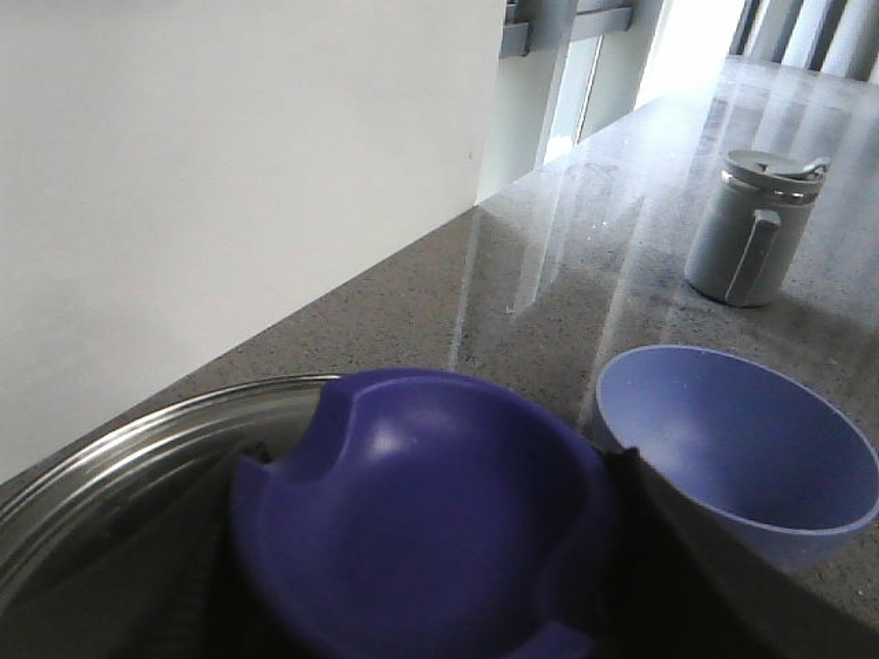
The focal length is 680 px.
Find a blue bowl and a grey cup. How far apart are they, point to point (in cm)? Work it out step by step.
Blue bowl: at (434, 522), depth ≈ 10.1 cm
Grey cup: at (746, 240), depth ≈ 58.6 cm
Gap in the image plane ≈ 27.7 cm
Depth gap = 58.6 - 10.1 = 48.5 cm
Distance = sqrt(gap in the image plane^2 + depth gap^2) = sqrt(27.7^2 + 48.5^2) = 55.9 cm
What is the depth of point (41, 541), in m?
0.218
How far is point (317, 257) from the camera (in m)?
0.516
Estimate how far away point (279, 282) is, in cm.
48.3
